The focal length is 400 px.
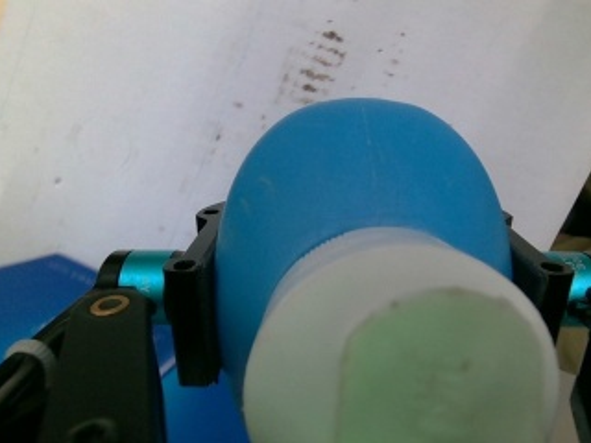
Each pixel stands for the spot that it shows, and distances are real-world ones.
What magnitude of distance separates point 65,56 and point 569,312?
1.308 feet

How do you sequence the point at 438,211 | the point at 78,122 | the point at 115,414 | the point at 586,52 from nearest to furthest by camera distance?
the point at 115,414 < the point at 438,211 < the point at 586,52 < the point at 78,122

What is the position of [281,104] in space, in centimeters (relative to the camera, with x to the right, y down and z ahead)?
(-1.1, -9.7, 33.3)

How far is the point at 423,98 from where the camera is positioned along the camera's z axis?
32.1cm

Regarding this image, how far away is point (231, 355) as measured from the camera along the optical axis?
0.083 metres

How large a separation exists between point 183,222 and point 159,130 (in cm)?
8.1

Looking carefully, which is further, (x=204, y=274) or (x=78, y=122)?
(x=78, y=122)

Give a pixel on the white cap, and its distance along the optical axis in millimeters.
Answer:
[401,360], 54 millimeters

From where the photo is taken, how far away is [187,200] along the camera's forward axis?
13.77 inches

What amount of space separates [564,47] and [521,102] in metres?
0.053

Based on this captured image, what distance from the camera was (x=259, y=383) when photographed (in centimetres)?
5.7

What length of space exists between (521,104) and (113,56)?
339 millimetres

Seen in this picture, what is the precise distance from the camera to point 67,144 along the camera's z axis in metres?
0.355

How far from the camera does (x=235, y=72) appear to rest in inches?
13.14

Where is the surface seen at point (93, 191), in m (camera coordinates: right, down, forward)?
(-0.176, -0.027, 0.357)

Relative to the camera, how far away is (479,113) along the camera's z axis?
318 millimetres

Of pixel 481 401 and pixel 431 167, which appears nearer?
pixel 481 401

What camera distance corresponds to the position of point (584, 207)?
52.9 cm
